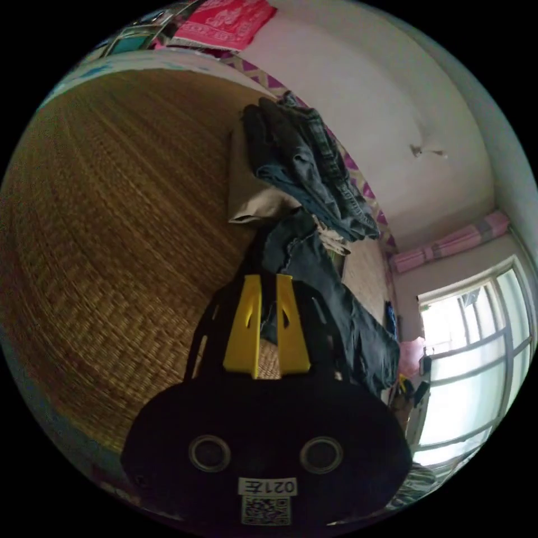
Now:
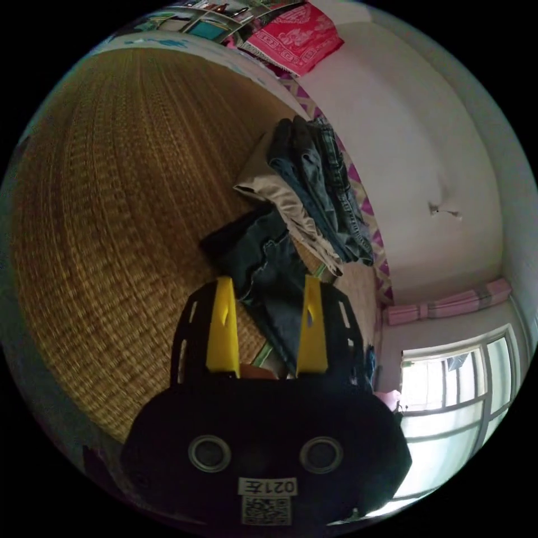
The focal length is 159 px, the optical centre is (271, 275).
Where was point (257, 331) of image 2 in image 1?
hidden
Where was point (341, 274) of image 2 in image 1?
[348, 252]
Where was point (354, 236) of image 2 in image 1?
[357, 218]
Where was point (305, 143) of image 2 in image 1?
[289, 137]
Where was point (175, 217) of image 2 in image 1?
[187, 291]
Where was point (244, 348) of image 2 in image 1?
hidden
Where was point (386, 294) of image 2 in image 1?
[388, 243]
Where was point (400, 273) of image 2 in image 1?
[398, 220]
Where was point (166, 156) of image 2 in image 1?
[138, 218]
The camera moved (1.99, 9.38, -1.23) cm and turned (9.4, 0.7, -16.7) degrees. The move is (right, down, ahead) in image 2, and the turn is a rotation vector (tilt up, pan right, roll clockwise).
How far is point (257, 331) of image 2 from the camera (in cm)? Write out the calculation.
In image 1: hidden, so can't triangulate
Estimated depth ≈ 25.7 cm
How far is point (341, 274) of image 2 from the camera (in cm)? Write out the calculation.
In image 1: (348, 252)
Lens distortion: small
Without the rotation = (348, 252) rotated by (-9.4, -0.7, 16.7) degrees = (345, 301)
Shift in y = 301 − 274 = 27 px
Pixels from centre = 301 − 275 = 26 px
Depth = (focal length × move down − pixels from centre × move ahead) ÷ shift = (159 × 9.38 − 26 × (-1.23)) ÷ 27 = (1491.42 − (-31.98)) ÷ 27 = 1523.4 ÷ 27 = 56.4 cm
